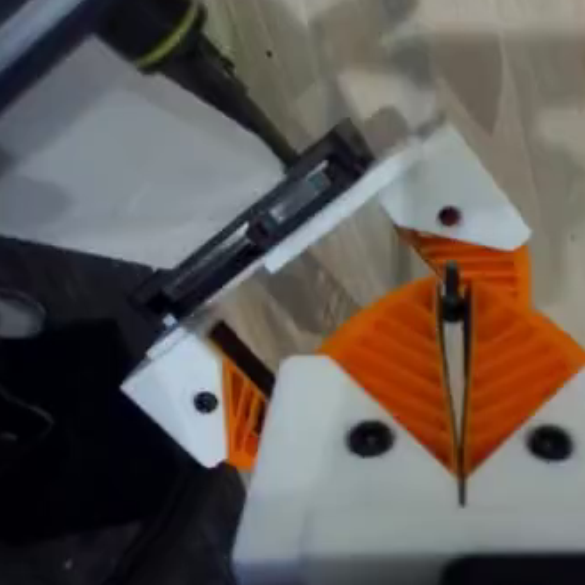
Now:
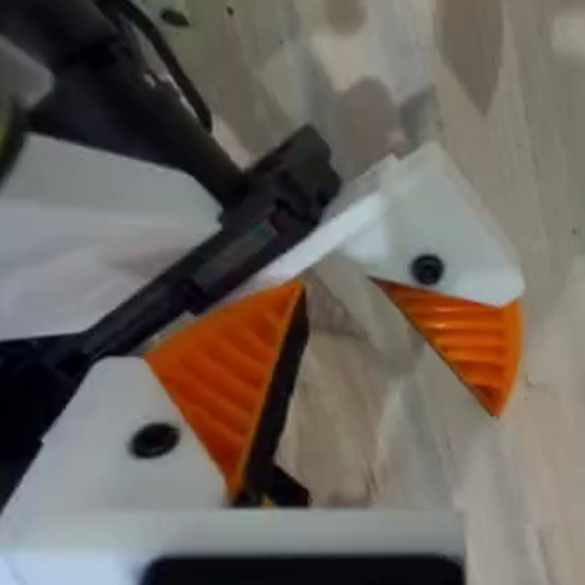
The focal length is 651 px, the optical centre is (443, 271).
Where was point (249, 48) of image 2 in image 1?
[286, 86]
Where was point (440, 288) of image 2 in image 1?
[460, 234]
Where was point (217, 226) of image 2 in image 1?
[284, 176]
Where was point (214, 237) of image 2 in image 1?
[283, 182]
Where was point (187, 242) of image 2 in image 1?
[261, 186]
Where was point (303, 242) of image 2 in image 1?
[352, 186]
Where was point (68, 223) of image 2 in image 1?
[188, 139]
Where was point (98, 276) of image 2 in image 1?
[195, 204]
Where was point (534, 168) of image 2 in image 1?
[534, 180]
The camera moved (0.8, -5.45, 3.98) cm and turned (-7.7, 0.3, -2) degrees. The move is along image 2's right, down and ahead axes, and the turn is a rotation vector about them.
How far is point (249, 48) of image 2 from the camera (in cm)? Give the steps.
Match in image 1: (286, 86)
Lens distortion: small
Corrected for the turn = (286, 86) rotated by (7.7, -0.3, 2) degrees = (283, -19)
Disparity in y = -19 - 48 = -67 px
Pixels from centre = -19 - 271 = -290 px
Depth = (focal length * move down - pixels from centre * move ahead) / disparity = (651 * (-5.45) - (-290) * 3.98) / (-67) = (-3547.95 - (-1154.2)) / (-67) = -2393.75 / (-67) = 35.7 cm
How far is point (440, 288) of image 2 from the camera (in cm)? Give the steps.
Match in image 1: (460, 234)
Lens distortion: small
Corrected for the turn = (460, 234) rotated by (7.7, -0.3, 2) degrees = (460, 146)
Disparity in y = 146 - 288 = -142 px
Pixels from centre = 146 - 271 = -125 px
Depth = (focal length * move down - pixels from centre * move ahead) / disparity = (651 * (-5.45) - (-125) * 3.98) / (-142) = (-3547.95 - (-497.5)) / (-142) = -3050.45 / (-142) = 21.5 cm
